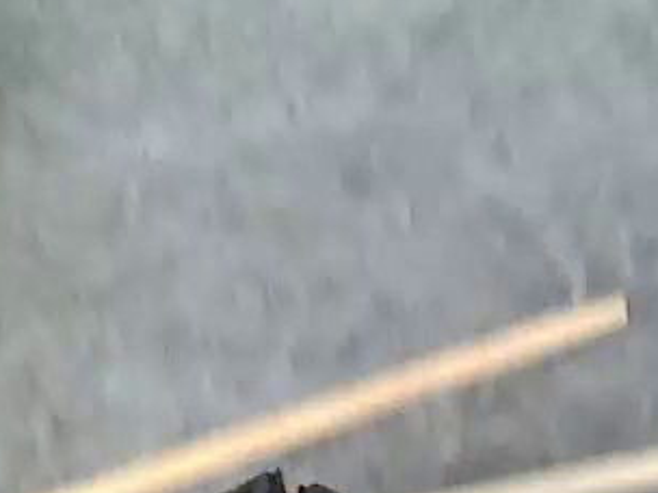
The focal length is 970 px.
Input: Checking: how far is the point at x=622, y=215 from my camera right now? [mm]
Output: 198 millimetres.
Input: Between the point at x=299, y=122 and the point at x=648, y=448, which is further from where the shot was taken?
Output: The point at x=299, y=122.
Input: From this vantage point, how far off is the point at x=607, y=478? [mm]
Output: 168 millimetres.
Input: Tell me the distance between the camera and the point at x=390, y=74. [mm]
Output: 227 millimetres.
Input: Any idea how far the point at x=622, y=215 is from the point at x=299, y=122? [mm]
Output: 74 millimetres.
